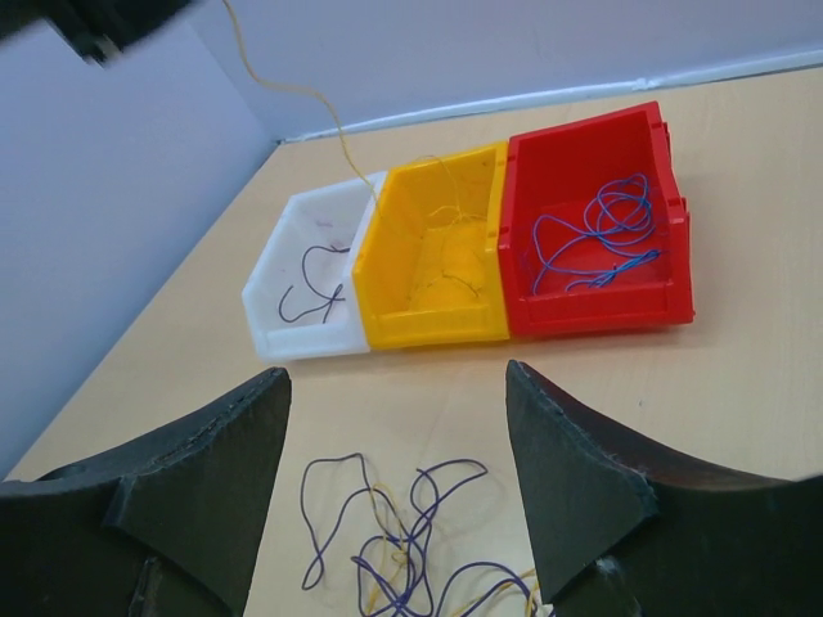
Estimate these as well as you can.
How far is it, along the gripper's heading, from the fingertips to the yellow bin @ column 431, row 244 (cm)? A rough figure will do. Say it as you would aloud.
Thirty centimetres
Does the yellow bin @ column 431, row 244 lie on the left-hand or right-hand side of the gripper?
Right
